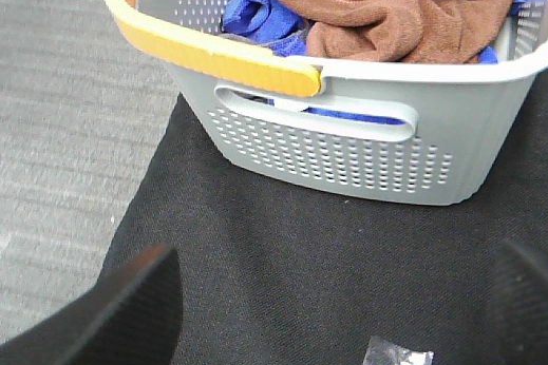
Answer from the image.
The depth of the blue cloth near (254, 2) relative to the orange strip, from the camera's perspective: farther.
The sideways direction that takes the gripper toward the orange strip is left.
